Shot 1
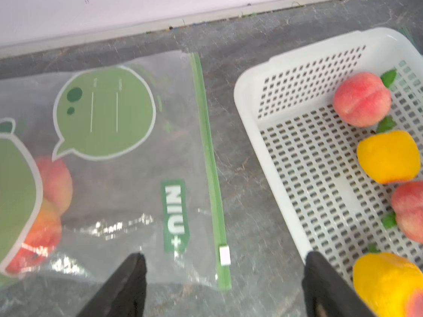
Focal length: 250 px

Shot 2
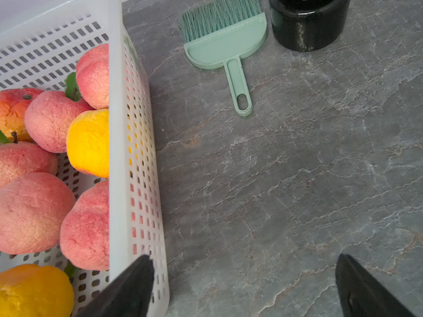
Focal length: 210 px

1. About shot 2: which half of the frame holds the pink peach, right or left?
Left.
